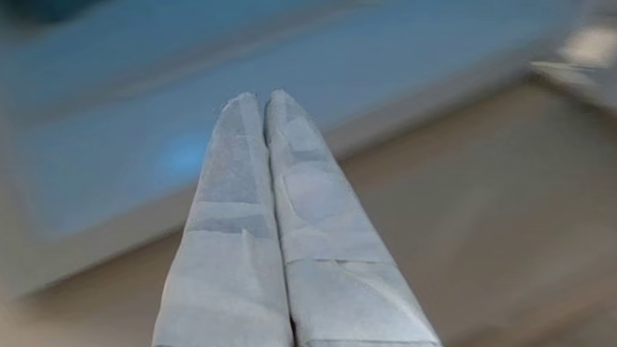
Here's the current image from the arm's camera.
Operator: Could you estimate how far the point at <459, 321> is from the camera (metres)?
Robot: About 0.316 metres.
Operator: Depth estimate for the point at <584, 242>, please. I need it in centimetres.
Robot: Looks like 35.3 centimetres.
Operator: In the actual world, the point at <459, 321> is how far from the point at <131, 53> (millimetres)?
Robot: roughly 230 millimetres
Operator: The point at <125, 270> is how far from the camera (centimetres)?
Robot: Looks like 29.8 centimetres.
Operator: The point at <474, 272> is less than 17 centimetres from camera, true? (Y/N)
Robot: N
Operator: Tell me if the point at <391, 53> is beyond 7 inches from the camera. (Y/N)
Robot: Y
